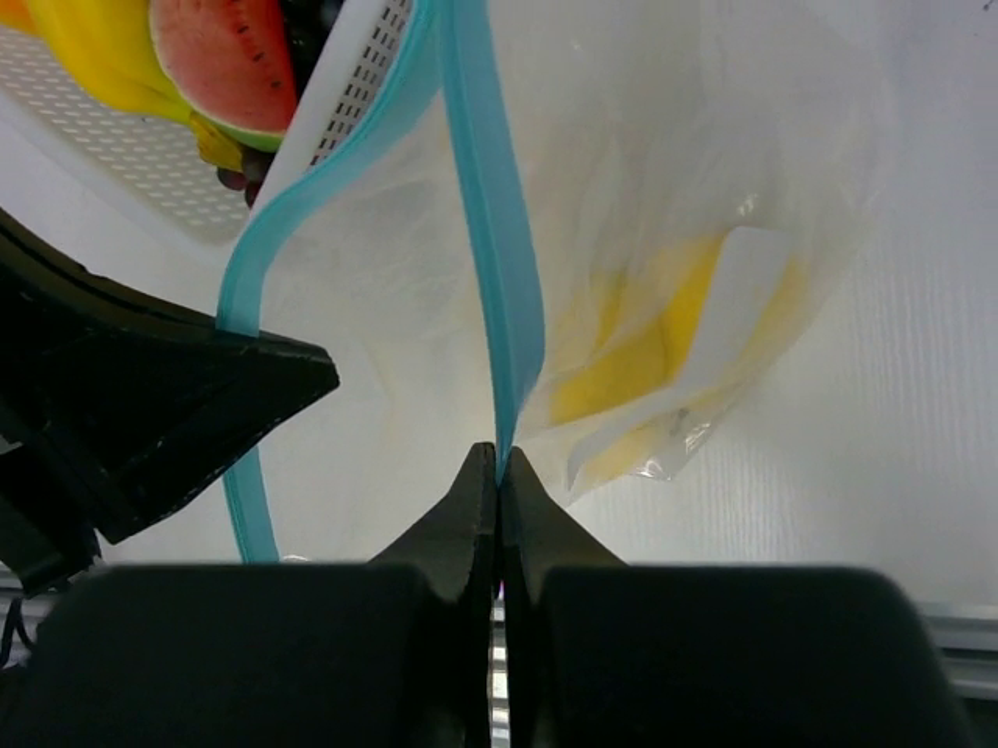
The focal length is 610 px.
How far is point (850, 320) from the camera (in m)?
0.31
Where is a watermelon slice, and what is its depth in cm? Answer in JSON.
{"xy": [223, 55], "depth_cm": 30.1}
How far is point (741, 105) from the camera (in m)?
0.31
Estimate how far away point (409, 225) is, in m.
0.39
